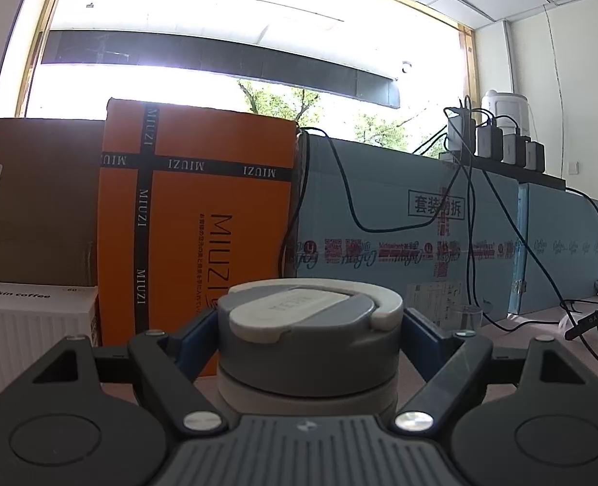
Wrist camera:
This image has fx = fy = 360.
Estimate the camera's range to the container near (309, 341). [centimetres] 10.7
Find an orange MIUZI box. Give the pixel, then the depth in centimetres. (196, 225), 34.1 cm
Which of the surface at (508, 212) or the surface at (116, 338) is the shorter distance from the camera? surface at (116, 338)
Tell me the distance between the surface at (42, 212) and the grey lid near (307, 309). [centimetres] 35.2
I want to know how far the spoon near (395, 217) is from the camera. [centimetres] Can't see any spoon
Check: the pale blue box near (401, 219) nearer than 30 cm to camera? No
